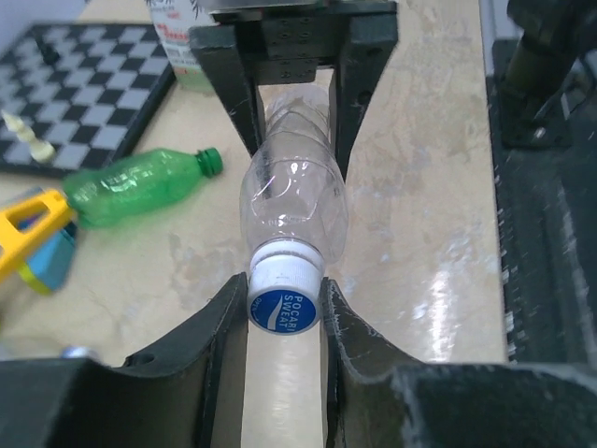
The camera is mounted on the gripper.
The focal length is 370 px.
**Question:** Is point (12, 228) nearer to the camera than point (54, 42), or the other way round?
**Answer:** point (12, 228)

**Question:** please estimate depth for point (271, 136)
No need to be exact.
**Answer:** 20 centimetres

**Question:** Can you tell me whether point (19, 330) or point (100, 135) is closer to the camera?
**Answer:** point (19, 330)

**Question:** What is the depth value of point (329, 312)? No need to be exact.
**Answer:** 11 centimetres

